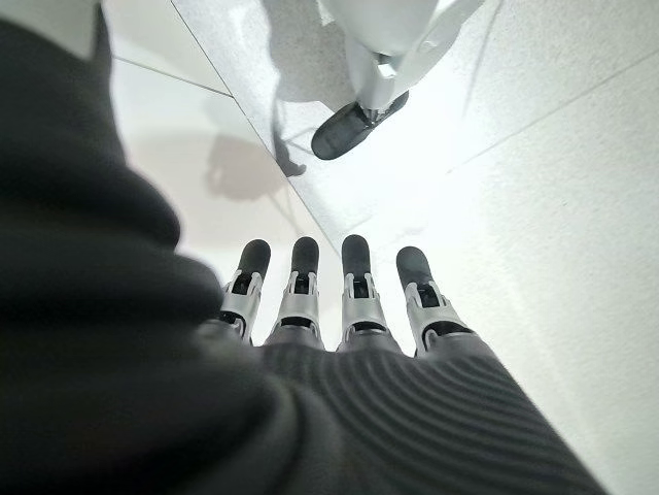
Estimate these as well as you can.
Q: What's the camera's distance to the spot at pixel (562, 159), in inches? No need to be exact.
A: 20in
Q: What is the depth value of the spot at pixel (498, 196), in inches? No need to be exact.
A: 21in
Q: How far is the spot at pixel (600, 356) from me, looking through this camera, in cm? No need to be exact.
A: 58cm
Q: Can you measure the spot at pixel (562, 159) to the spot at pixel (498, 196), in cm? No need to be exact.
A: 11cm
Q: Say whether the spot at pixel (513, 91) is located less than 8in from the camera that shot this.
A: no
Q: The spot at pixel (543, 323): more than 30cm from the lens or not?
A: yes
